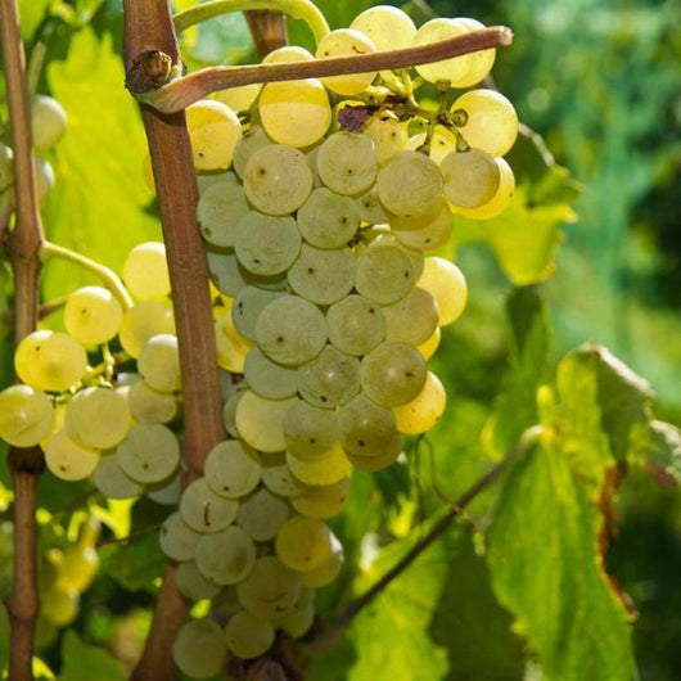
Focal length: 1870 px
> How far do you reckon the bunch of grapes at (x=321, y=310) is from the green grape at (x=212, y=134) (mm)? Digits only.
47
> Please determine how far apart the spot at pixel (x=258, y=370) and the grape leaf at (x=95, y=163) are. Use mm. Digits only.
192
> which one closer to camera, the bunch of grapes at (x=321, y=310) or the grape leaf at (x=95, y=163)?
bunch of grapes
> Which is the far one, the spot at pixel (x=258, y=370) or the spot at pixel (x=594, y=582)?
spot at pixel (x=594, y=582)
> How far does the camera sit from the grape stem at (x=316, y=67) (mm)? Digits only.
373
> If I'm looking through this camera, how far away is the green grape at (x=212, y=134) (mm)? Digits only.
422
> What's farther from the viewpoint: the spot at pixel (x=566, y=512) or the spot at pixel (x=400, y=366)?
spot at pixel (x=566, y=512)
